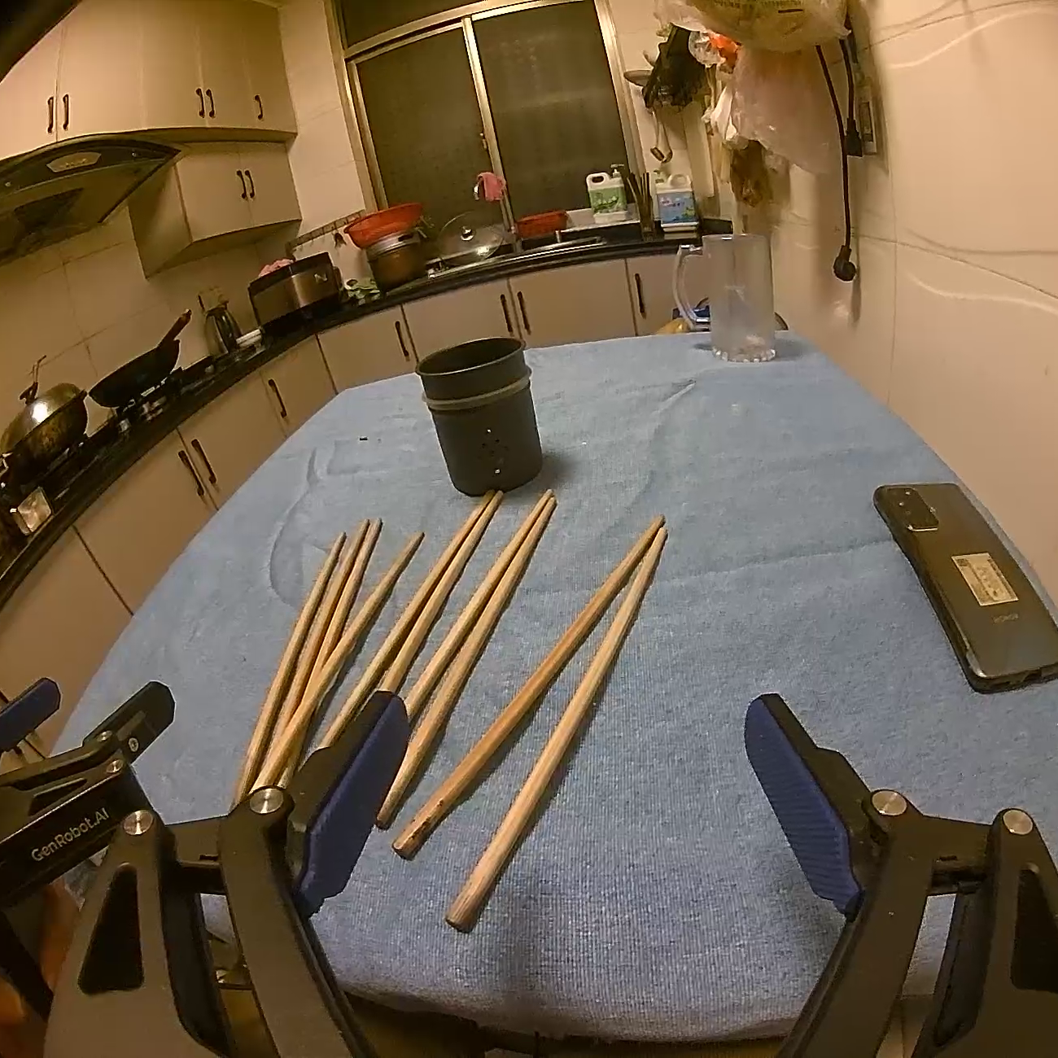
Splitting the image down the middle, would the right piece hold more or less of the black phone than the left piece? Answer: more
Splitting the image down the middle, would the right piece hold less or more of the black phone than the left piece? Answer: more
